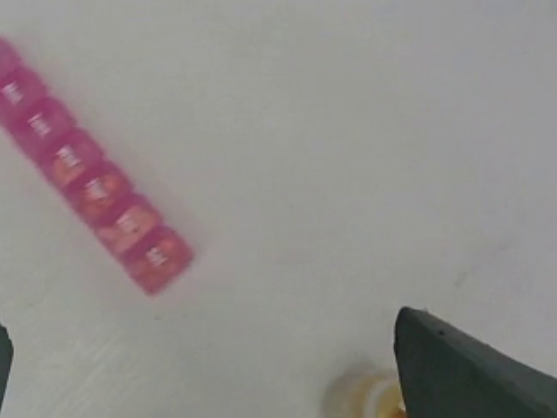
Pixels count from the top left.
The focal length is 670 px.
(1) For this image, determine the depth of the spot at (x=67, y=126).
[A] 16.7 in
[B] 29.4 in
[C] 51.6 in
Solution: A
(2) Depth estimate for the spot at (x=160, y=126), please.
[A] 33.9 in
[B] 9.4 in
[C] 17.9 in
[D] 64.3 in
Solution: C
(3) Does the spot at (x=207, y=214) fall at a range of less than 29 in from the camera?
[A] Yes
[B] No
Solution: A
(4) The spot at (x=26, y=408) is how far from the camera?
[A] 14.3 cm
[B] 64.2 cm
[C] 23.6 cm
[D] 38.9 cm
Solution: D
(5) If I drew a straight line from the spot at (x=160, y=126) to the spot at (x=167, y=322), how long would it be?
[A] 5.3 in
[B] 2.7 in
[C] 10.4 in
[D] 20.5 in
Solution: A
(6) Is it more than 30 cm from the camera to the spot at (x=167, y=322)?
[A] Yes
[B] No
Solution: A
